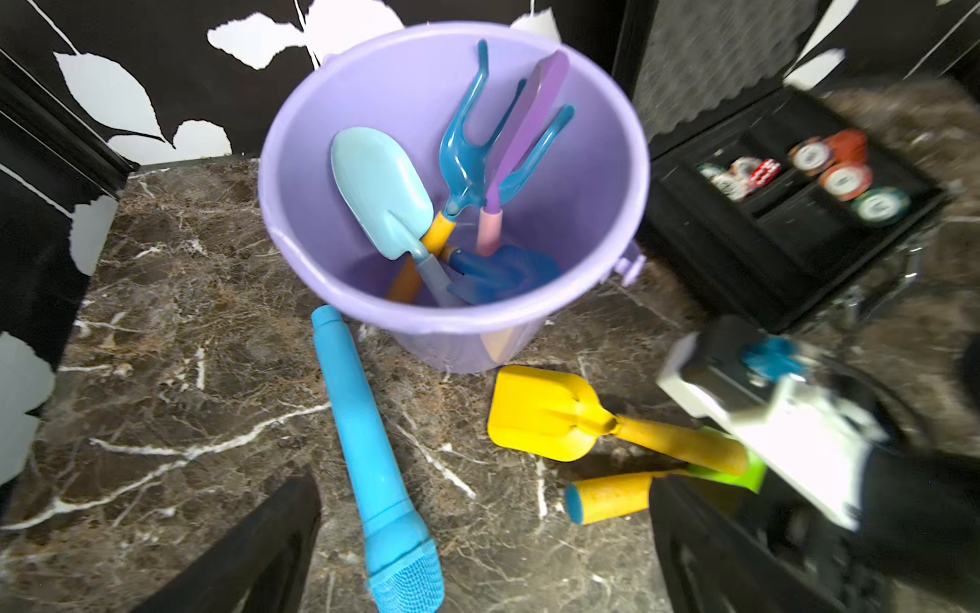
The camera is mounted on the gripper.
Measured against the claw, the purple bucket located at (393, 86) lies left.
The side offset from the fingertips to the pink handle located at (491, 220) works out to 8 millimetres to the right.
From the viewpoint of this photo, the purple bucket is 241 millimetres away.
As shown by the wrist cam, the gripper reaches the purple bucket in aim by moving up.
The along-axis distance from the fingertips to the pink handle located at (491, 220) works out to 194 millimetres.
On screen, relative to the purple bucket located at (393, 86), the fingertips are lower.
